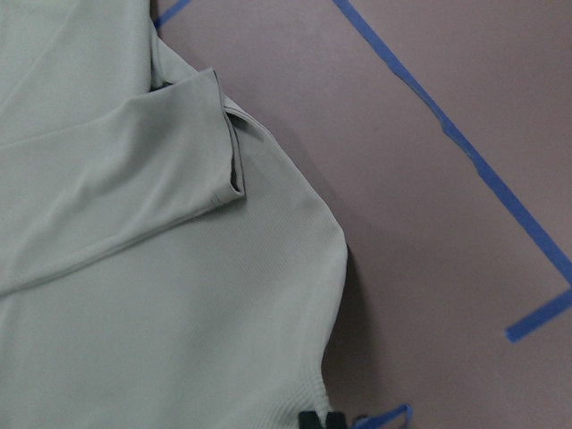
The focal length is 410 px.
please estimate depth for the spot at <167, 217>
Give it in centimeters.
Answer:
36.1 centimeters
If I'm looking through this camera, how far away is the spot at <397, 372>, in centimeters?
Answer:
29.5 centimeters
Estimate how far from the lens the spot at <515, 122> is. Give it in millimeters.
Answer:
303 millimeters
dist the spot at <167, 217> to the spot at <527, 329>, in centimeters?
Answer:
28.9 centimeters
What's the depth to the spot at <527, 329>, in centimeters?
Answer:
27.9 centimeters
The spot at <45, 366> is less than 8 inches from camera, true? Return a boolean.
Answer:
false
